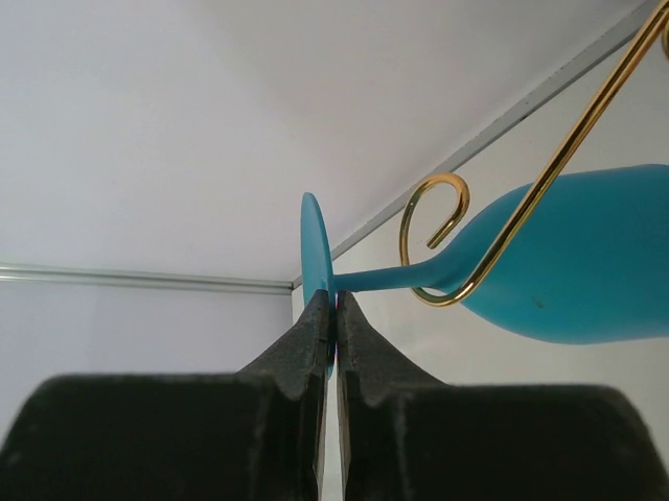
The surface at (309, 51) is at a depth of 40.3 cm.
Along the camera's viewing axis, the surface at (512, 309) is 16.4 cm out.
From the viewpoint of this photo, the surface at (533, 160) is 46.2 cm away.
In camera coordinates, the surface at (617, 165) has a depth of 38.2 cm.
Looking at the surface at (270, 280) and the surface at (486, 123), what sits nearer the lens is the surface at (486, 123).
